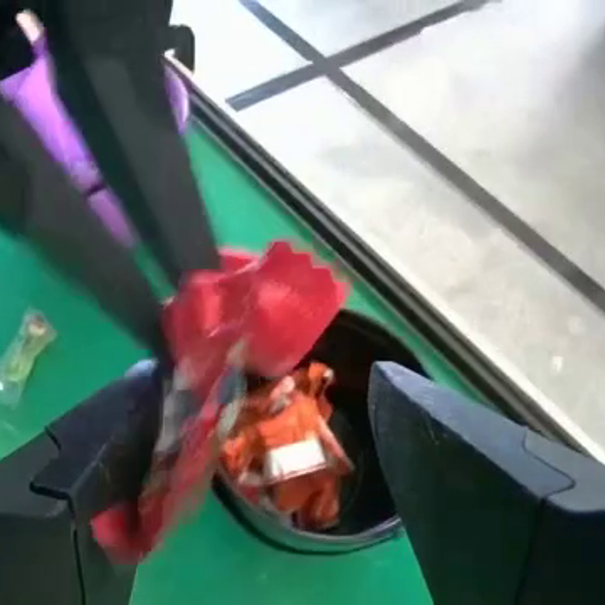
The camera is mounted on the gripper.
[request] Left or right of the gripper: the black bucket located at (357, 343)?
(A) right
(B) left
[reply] A
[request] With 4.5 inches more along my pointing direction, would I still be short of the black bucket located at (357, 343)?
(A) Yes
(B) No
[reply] A
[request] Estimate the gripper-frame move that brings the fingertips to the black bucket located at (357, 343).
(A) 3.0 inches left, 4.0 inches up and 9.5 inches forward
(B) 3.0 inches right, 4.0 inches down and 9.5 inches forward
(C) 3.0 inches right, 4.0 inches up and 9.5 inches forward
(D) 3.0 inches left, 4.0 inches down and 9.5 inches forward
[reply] B
